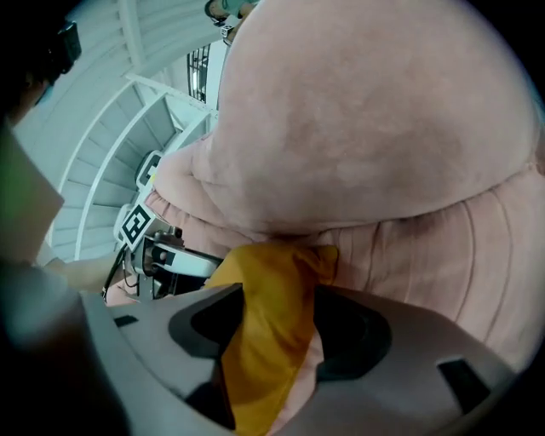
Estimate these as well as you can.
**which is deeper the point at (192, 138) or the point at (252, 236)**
The point at (192, 138)

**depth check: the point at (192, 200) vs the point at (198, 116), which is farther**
The point at (198, 116)

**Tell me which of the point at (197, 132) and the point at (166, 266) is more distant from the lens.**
The point at (197, 132)

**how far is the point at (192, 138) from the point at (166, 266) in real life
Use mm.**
About 992 mm

